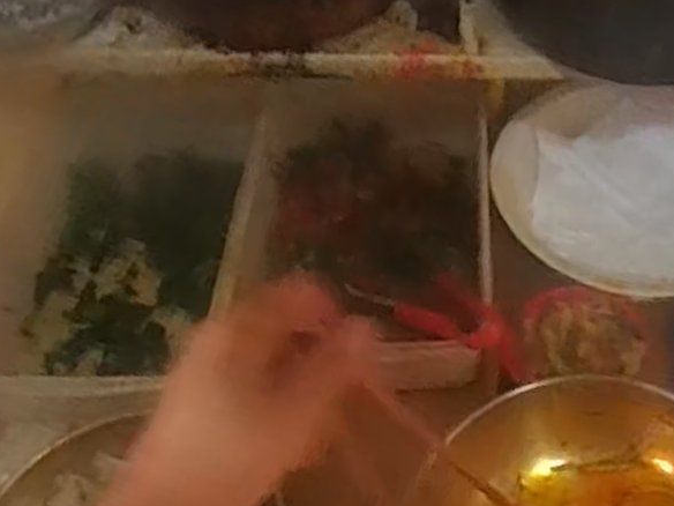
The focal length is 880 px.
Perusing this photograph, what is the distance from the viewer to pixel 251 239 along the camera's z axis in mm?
776

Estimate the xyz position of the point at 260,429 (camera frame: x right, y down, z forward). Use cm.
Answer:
(-2.8, 7.1, 37.5)

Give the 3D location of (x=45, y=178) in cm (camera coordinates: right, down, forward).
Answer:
(-26.3, -7.2, 90.3)

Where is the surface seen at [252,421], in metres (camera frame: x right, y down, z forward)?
(-0.031, 0.068, 0.374)

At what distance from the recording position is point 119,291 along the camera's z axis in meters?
0.879

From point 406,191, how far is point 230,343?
52.7cm

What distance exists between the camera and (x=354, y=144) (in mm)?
895

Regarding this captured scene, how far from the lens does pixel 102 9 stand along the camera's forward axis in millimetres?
648

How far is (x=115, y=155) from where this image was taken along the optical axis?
0.967 metres

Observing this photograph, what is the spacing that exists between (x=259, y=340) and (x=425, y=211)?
20.25 inches

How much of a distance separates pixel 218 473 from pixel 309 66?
33.4cm

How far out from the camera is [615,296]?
72.9 centimetres

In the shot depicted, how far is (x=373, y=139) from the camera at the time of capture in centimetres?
90.4

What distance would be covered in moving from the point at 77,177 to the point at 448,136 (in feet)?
1.210

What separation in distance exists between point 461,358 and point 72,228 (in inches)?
16.49

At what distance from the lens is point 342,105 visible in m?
0.911

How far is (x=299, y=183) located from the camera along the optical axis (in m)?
0.859
